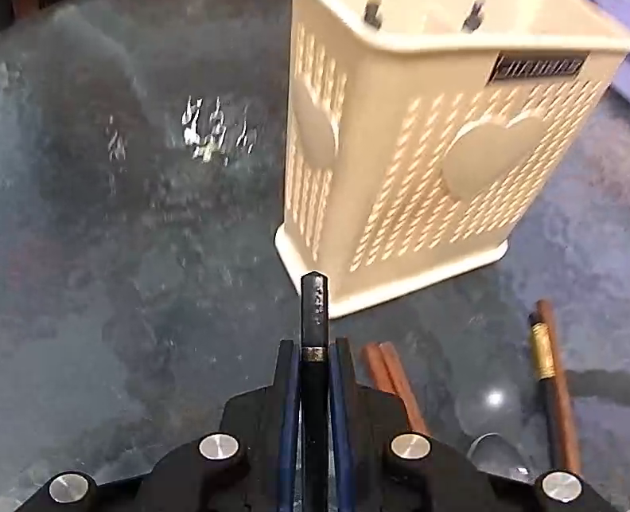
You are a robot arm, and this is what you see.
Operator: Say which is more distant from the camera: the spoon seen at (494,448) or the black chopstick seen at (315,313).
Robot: spoon
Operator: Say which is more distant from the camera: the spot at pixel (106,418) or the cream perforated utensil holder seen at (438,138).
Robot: spot at pixel (106,418)
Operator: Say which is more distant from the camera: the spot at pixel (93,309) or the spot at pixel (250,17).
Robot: spot at pixel (250,17)
